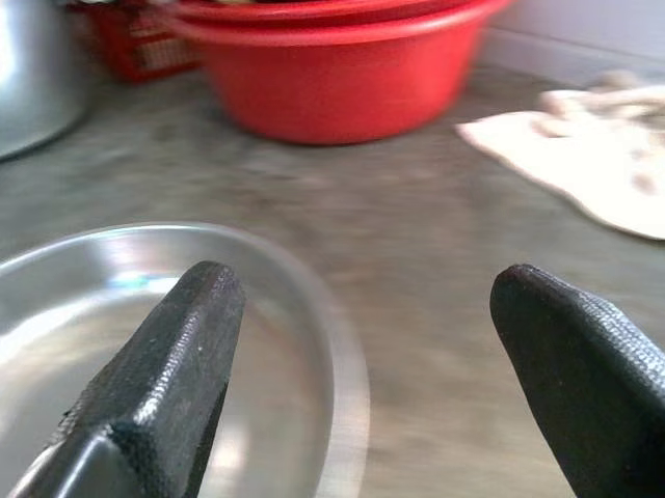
camera to the spot at x=328, y=378 distance pls
Answer in m. Tell me briefly.
Answer: Roughly 0.149 metres from the viewpoint.
Where along the depth axis is the spot at x=446, y=335, counting from the camera (m)? Tell me briefly.
Answer: Depth: 0.196 metres.
Tell which is farther away: the spot at x=180, y=382 or the spot at x=8, y=175. Tell me briefly.
Answer: The spot at x=8, y=175.
